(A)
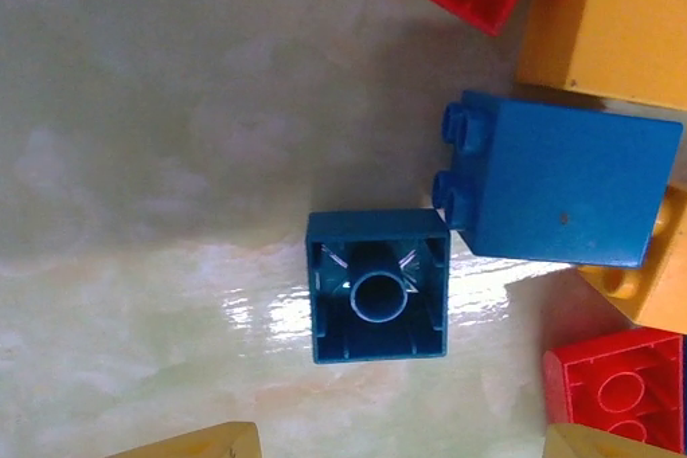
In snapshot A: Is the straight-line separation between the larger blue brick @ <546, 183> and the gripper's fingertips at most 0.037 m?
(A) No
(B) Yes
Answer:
A
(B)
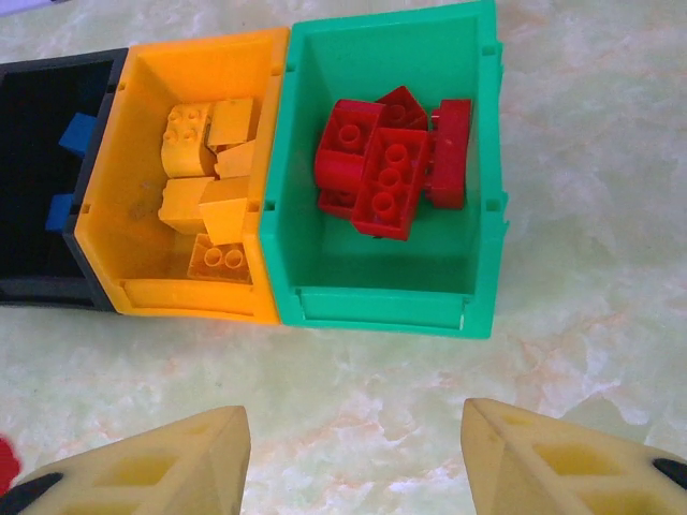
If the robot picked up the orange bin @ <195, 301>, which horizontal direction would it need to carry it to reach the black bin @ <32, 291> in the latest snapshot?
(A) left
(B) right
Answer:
A
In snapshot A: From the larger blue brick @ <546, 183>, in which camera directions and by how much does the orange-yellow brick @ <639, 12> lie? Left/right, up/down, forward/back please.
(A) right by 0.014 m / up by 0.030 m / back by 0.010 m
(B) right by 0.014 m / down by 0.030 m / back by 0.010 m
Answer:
A
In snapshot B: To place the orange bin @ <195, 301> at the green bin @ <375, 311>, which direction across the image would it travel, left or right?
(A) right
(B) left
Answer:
A
